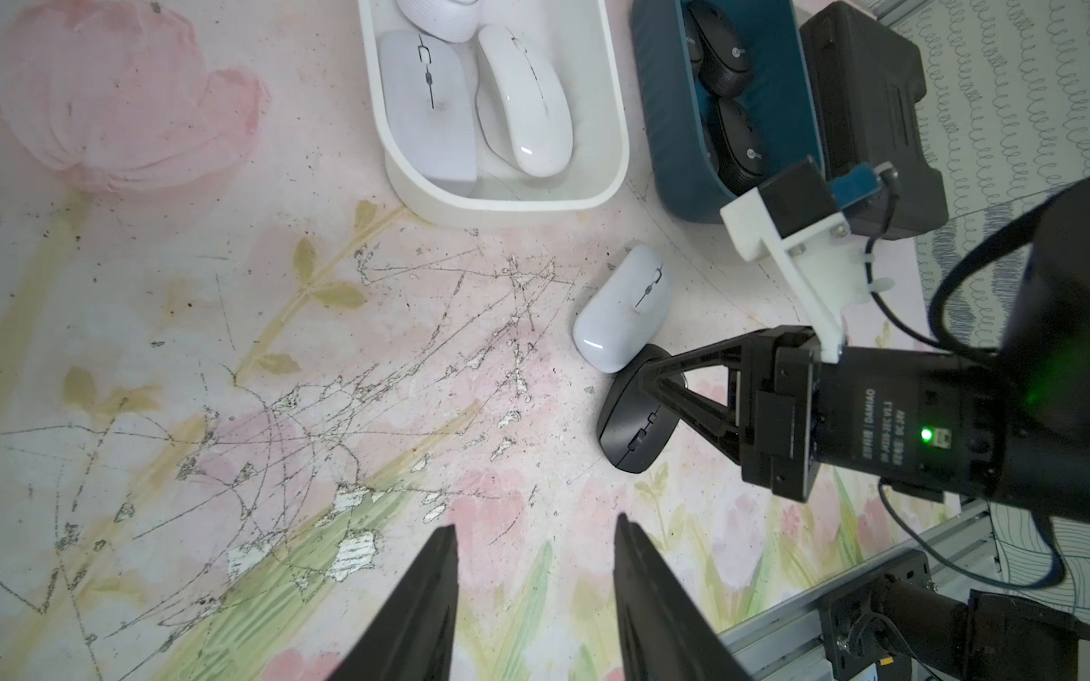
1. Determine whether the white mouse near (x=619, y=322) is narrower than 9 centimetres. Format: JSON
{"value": true}
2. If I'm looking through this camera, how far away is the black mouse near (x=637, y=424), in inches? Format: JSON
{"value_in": 11.2}
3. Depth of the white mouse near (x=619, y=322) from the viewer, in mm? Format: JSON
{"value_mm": 293}
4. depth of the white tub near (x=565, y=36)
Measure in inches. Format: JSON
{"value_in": 12.0}
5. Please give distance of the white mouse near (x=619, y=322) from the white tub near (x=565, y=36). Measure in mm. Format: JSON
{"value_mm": 218}
